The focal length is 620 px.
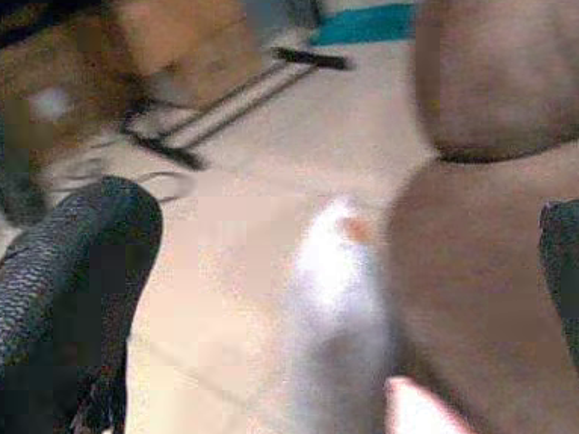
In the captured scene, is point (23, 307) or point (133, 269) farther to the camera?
point (133, 269)

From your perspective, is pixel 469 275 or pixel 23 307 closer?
pixel 23 307

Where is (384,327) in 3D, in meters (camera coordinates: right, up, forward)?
(0.107, -0.123, 0.702)

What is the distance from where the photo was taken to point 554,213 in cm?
10.2

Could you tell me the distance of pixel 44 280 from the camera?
0.227ft

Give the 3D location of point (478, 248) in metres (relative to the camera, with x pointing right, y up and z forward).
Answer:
(0.205, -0.034, 0.669)

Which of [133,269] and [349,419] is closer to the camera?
[133,269]

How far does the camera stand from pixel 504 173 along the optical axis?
792 mm

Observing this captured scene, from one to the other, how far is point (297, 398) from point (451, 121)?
39.8 centimetres

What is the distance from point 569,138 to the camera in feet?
2.687

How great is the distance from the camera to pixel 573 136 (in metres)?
0.820

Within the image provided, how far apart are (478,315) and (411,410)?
0.380ft

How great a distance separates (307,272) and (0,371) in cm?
67.1

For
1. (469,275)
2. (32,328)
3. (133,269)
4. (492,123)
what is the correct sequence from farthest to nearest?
(492,123) → (469,275) → (133,269) → (32,328)

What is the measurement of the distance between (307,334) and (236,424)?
1.412ft

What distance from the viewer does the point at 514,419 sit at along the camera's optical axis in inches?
21.07

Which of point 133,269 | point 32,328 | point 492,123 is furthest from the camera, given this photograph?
point 492,123

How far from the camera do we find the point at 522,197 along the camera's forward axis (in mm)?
733

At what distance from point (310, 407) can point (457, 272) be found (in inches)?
9.47

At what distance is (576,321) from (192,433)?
1025mm

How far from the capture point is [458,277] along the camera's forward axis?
64.5 cm

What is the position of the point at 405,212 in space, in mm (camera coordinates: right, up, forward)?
(148, 6, 780)

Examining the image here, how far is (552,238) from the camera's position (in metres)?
0.101
